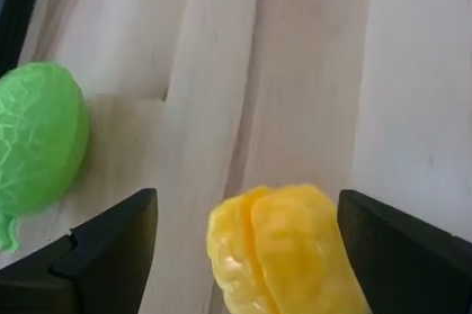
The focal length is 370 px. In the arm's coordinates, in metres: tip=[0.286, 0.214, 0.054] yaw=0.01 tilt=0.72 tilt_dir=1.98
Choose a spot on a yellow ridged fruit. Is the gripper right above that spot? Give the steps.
Yellow ridged fruit: at (286, 261)
Going straight down, the gripper lands at: (254, 206)
Offset right in the image ≈ 0.009 m
Offset up in the image ≈ -0.017 m
Image right, in the arm's axes = (cos(yaw), sin(yaw)) = (cos(0.01), sin(0.01)) = (1.000, 0.010)
Image up, in the arm's axes = (-sin(yaw), cos(yaw)) = (-0.010, 1.000)
Move = offset right × image right + offset up × image up = 0.009 × (1.000, 0.010) + (-0.017) × (-0.010, 1.000) = (0.009, -0.017) m
New position = tip + move = (0.286, 0.214) + (0.009, -0.017) = (0.295, 0.197) m
Distance to move = √(0.009² + (-0.017)²) = 0.019 m
Lined up (within 0.02 m)? 0.019 < 0.02, so yes
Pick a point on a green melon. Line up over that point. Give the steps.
Green melon: at (25, 140)
Going straight down, the gripper lands at: (254, 206)
Offset right in the image ≈ -0.090 m
Offset up in the image ≈ 0.028 m
Image right, in the arm's axes = (cos(yaw), sin(yaw)) = (cos(0.01), sin(0.01)) = (1.000, 0.010)
Image up, in the arm's axes = (-sin(yaw), cos(yaw)) = (-0.010, 1.000)
Move = offset right × image right + offset up × image up = -0.090 × (1.000, 0.010) + 0.028 × (-0.010, 1.000) = (-0.090, 0.027) m
New position = tip + move = (0.286, 0.214) + (-0.090, 0.027) = (0.196, 0.241) m
Distance to move = √((-0.090)² + 0.027²) = 0.094 m
Lined up before moving (within 0.02 m)? 0.094 ≥ 0.02, so no
